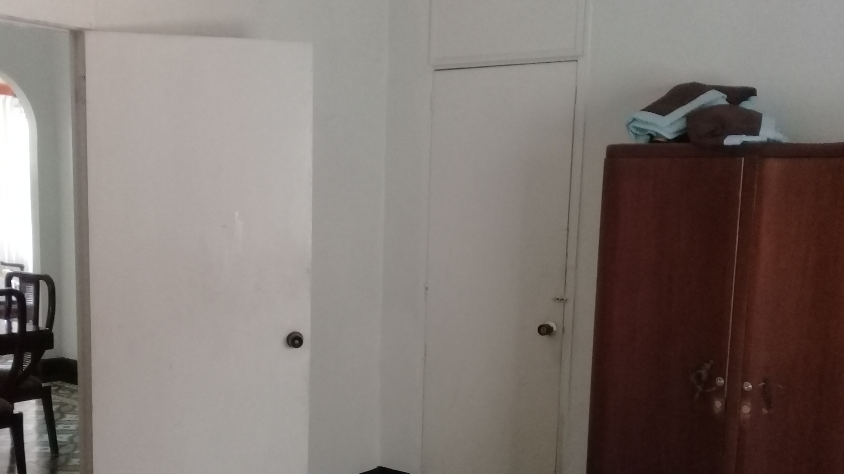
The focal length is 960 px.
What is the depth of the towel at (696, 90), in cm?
323.4
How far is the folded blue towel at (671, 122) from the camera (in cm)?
327.8
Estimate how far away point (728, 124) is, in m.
3.08
